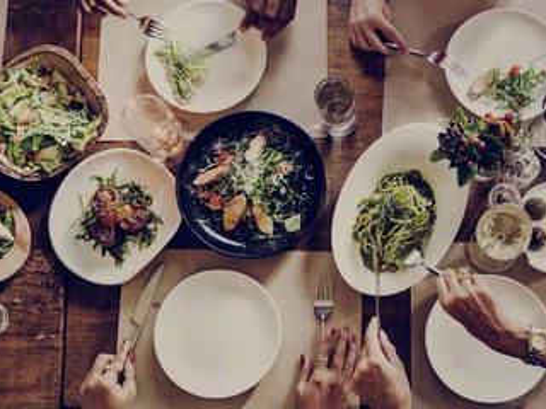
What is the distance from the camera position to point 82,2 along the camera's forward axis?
223 cm

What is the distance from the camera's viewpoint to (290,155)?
2142 mm

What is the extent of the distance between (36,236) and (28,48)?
1.91 feet

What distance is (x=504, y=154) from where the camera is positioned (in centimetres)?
192

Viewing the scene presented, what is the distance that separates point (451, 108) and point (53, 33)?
1234 mm

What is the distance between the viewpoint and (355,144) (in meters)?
2.20

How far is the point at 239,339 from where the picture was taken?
82.8 inches

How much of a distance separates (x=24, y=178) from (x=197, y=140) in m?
0.49

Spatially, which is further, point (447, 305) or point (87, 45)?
point (87, 45)

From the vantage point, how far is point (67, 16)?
231cm

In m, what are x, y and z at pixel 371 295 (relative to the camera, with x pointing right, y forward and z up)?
(0.28, 2.09, -0.26)

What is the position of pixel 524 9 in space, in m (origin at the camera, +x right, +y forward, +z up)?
(0.77, 2.22, 0.60)

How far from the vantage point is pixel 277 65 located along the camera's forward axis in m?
2.25

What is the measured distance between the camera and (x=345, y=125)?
2149 mm

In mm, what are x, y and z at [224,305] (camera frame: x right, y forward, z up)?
(-137, 2123, -290)

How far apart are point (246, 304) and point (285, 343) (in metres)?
0.16

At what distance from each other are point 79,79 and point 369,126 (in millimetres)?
857

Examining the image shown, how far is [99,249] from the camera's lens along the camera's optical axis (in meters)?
2.14

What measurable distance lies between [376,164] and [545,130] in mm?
511
